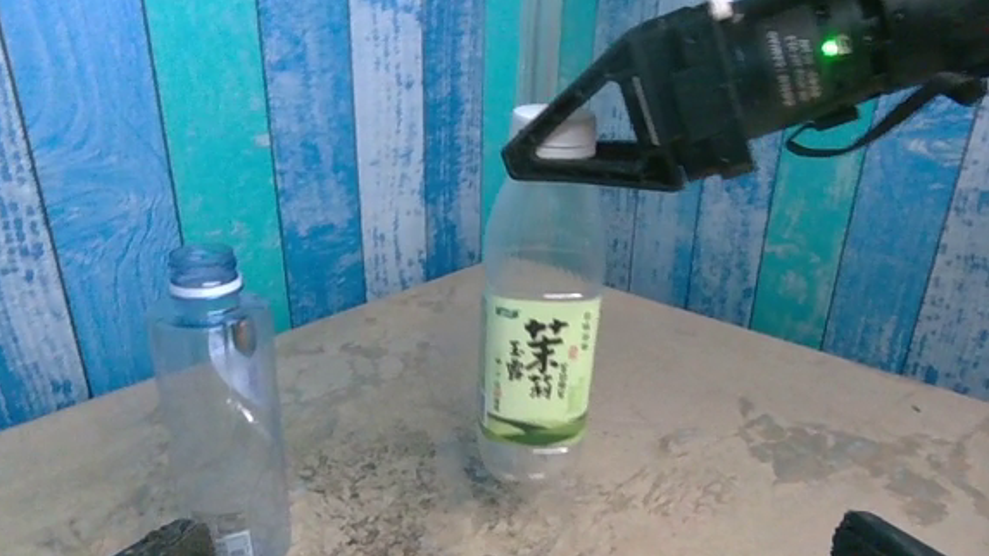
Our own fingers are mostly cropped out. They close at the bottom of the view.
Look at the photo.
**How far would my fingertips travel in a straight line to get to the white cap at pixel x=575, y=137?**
The fingertips are 0.233 m from the white cap at pixel x=575, y=137.

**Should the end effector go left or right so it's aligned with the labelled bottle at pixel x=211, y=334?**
Left, I think.

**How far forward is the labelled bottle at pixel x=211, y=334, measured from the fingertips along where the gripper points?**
About 0.195 m.

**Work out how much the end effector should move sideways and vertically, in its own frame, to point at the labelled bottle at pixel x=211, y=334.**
In the gripper's frame, pointing the fingers straight at the labelled bottle at pixel x=211, y=334 calls for a shift of 0.139 m to the left and 0.071 m down.

